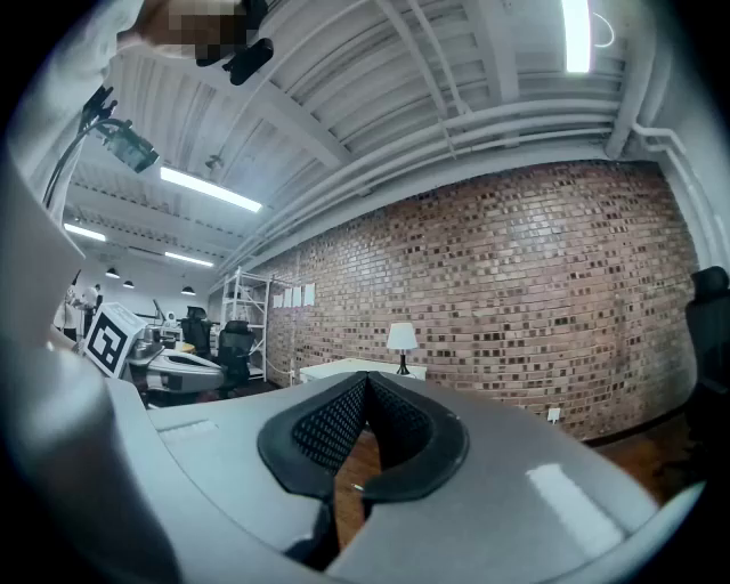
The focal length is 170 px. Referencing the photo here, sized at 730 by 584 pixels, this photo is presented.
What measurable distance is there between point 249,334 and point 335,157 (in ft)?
7.70

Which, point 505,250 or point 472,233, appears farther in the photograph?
point 472,233

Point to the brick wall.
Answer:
(548,284)

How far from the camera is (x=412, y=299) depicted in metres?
1.47

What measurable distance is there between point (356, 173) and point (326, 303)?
1613mm

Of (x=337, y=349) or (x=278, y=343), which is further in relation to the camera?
(x=278, y=343)

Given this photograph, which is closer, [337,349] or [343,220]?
[337,349]

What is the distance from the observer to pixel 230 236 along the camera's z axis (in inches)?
131.85

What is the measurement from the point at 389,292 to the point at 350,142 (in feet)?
5.65

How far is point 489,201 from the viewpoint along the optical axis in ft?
3.95

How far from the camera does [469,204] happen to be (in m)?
1.30

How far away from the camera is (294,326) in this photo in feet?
7.71

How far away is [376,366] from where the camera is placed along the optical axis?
1.38 m

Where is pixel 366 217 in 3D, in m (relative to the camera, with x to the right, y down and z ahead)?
(0.009, -0.824, 1.938)

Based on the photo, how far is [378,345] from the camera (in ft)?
5.15

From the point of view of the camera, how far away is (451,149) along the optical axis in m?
1.18

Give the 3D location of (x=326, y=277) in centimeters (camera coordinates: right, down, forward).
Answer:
(-49.1, -12.4, 213.1)

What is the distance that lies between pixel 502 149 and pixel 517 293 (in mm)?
1415
